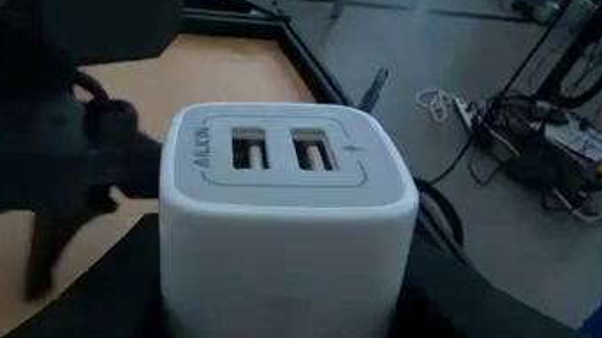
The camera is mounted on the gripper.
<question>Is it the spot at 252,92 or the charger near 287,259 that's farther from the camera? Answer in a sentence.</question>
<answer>Of the spot at 252,92 and the charger near 287,259, the one sitting further away is the spot at 252,92.</answer>
